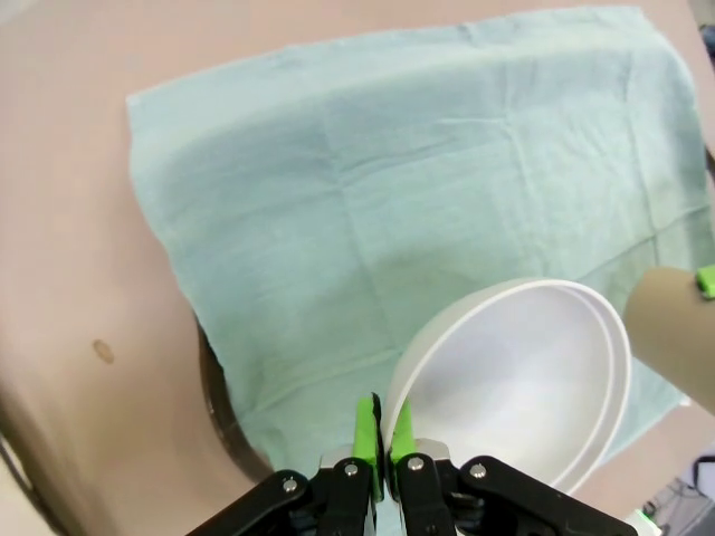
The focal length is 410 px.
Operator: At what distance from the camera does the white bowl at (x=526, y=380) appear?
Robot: 7 inches or so.
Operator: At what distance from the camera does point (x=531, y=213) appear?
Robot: 9 inches or so.
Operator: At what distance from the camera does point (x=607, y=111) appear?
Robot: 10 inches or so.
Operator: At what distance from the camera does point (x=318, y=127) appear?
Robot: 8 inches or so.
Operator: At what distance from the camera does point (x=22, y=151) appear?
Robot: 6 inches or so.
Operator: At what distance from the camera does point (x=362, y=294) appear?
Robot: 9 inches or so.
